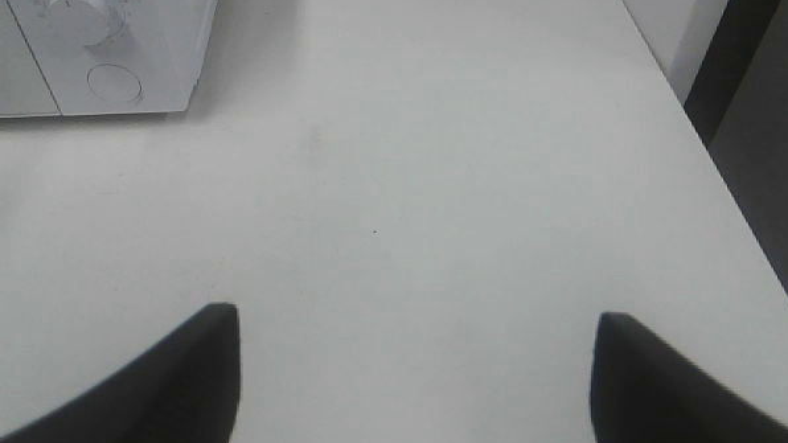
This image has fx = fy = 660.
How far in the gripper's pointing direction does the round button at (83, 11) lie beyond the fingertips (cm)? approx. 32.5 centimeters
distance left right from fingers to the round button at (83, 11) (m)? left by 0.202 meters
